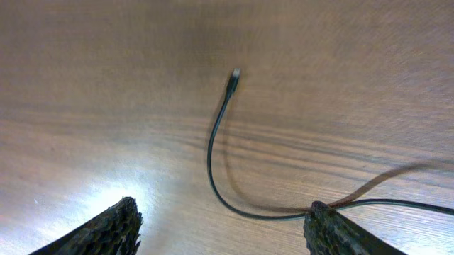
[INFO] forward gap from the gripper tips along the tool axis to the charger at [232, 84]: 171 millimeters
